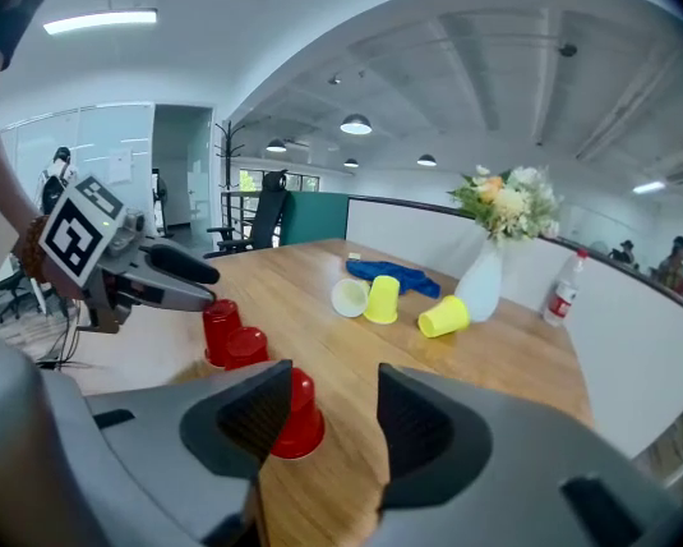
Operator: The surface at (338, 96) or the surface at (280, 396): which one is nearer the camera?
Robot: Of the surface at (338, 96) and the surface at (280, 396), the one in front from the camera's view is the surface at (280, 396).
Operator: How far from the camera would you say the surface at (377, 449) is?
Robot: From where the picture was taken, the surface at (377, 449) is about 16.0 cm away.
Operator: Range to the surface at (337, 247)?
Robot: The camera is separated from the surface at (337, 247) by 82.0 cm.
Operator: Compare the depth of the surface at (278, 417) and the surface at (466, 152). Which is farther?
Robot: Of the surface at (278, 417) and the surface at (466, 152), the more remote from the camera is the surface at (466, 152).
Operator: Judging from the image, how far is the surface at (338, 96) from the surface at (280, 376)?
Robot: The straight-line distance between the surface at (338, 96) and the surface at (280, 376) is 468.5 cm.
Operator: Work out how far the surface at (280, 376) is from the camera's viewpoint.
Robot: Measured from the camera, the surface at (280, 376) is 8.4 cm away.
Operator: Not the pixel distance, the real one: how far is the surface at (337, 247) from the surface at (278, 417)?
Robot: The distance of the surface at (337, 247) from the surface at (278, 417) is about 76.1 cm.
